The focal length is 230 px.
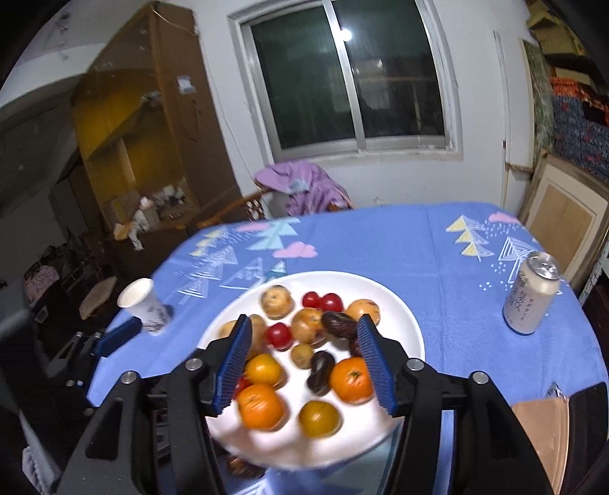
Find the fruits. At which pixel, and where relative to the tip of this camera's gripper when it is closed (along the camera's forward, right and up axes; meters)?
[304,324], offset (0.124, -0.002, -0.035)

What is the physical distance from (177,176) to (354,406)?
1685 millimetres

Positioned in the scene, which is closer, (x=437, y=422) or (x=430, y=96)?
(x=437, y=422)

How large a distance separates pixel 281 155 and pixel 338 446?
153.3cm

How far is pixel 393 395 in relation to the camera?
2.69 inches

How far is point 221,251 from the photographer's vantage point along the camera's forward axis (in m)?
0.54

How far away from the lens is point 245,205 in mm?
1155

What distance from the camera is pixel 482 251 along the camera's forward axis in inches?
12.95

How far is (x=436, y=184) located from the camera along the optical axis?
112.5cm

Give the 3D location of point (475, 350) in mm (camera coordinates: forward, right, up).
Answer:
(204, 196, -104)

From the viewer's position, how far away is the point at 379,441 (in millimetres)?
137

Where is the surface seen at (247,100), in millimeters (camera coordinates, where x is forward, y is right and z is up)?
(1119, -341, 940)

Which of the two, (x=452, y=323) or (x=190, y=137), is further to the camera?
(x=190, y=137)

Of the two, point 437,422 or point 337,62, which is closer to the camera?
point 437,422

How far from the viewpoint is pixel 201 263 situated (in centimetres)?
50.9

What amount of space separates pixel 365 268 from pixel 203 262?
362 millimetres

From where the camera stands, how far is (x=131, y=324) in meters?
0.17

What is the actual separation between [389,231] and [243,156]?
3.960 ft
